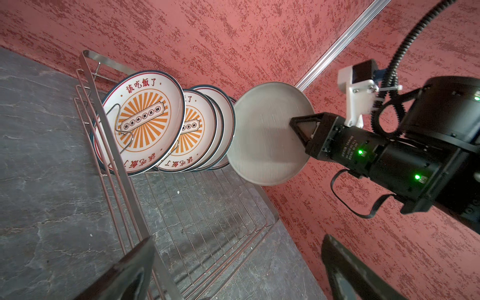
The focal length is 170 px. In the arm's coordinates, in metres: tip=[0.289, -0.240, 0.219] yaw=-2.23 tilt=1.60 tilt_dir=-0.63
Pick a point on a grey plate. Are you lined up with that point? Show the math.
Grey plate: pixel (259, 135)
Where the gripper would land, going straight down: below the image
Offset right in the image ~ 0.066 m
Offset up in the image ~ 0.282 m
Image right, in the arm's axes = (cos(yaw), sin(yaw)) = (cos(-2.23), sin(-2.23)) = (-0.612, -0.790)
Image up, in the arm's axes = (-sin(yaw), cos(yaw)) = (0.790, -0.612)
Move = offset right * image right + offset up * image up = 0.066 * (-0.612, -0.790) + 0.282 * (0.790, -0.612) = (0.182, -0.225) m
Target = tip + move = (0.289, -0.240) + (0.182, -0.225) = (0.471, -0.465) m
Distance to move = sqrt(0.182**2 + (-0.225)**2) = 0.289 m
Lined up (within 0.02 m)? 0.289 >= 0.02, so no
